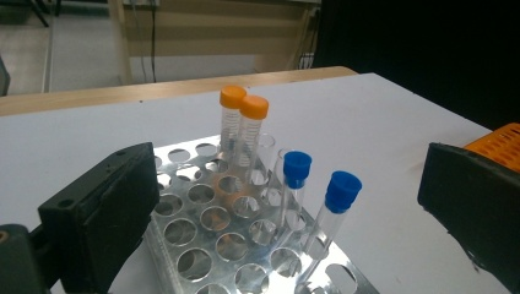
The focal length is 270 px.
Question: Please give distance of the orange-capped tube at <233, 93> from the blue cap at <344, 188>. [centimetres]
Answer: Around 11.4 cm

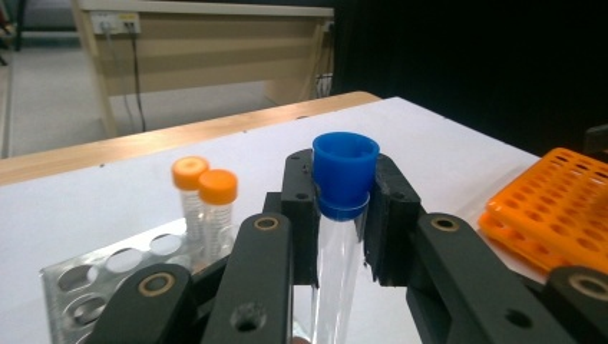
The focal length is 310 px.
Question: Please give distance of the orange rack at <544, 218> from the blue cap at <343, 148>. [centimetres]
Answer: Around 31.1 cm

